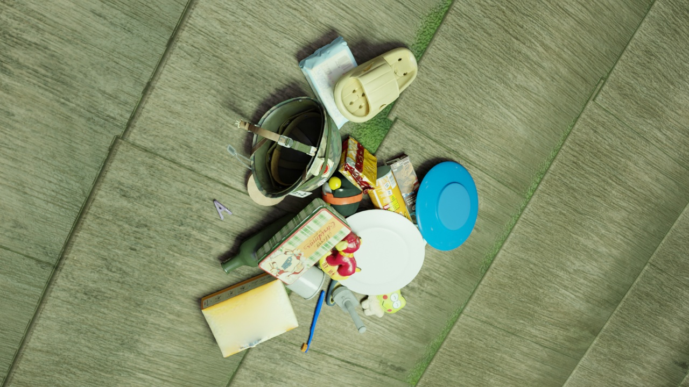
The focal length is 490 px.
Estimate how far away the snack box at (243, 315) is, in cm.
119.4
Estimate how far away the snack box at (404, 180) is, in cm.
122.5
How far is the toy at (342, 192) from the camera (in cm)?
115.6
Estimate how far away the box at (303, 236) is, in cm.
110.9
